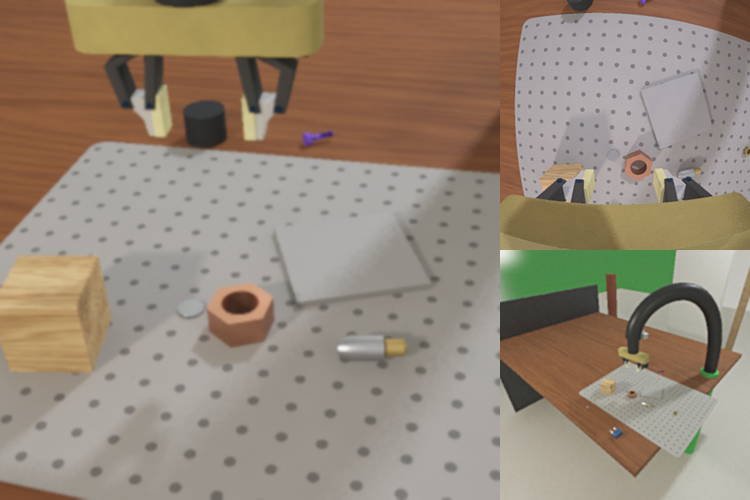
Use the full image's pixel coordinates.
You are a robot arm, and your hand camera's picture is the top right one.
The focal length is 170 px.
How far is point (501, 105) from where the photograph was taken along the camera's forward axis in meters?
0.25

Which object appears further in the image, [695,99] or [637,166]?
[637,166]

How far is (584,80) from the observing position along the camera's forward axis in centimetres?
24.0

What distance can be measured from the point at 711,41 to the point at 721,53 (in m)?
0.03

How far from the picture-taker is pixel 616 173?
0.27m

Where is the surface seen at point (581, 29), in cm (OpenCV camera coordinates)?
(-6.7, -14.8, 22.5)

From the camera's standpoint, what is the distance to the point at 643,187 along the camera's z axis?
0.27 metres

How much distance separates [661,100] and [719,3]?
0.22 metres

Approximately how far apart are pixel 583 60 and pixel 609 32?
5.9 centimetres

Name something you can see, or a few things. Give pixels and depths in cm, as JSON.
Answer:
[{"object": "nut", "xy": [641, 171], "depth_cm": 25.6}, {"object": "coin", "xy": [613, 155], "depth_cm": 25.9}, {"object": "plug", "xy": [688, 172], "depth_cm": 25.2}, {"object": "tile", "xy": [677, 109], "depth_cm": 24.4}]

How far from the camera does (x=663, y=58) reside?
23.4 centimetres

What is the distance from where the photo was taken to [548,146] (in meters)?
0.26

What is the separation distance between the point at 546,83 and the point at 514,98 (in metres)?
0.07

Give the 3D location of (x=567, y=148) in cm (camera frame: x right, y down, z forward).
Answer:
(-9.3, 3.8, 25.9)

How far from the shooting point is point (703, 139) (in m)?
0.26

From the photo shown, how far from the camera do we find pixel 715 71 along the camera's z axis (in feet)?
0.78
